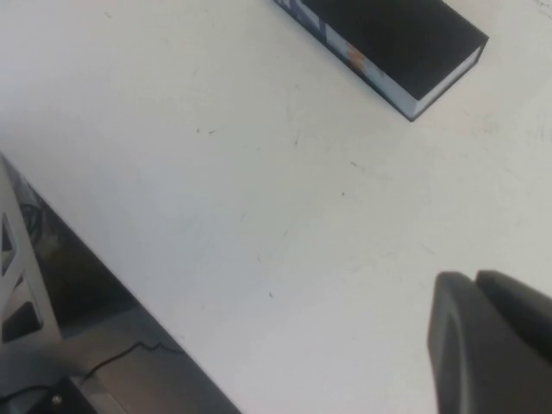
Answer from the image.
Input: Next: pixel <14, 208> or pixel <413, 369>, which is closer to the camera? Use a full sentence.
Output: Between pixel <14, 208> and pixel <413, 369>, the one closer to the camera is pixel <413, 369>.
Input: Which sits further from the lens, pixel <247, 252> or pixel <34, 12>? Use a full sentence.
Output: From the camera's viewpoint, the farther of pixel <34, 12> and pixel <247, 252> is pixel <34, 12>.
Input: distance from camera to pixel <14, 142>? No need to be exact. Use a full sentence.
Output: The depth of pixel <14, 142> is 43 cm.
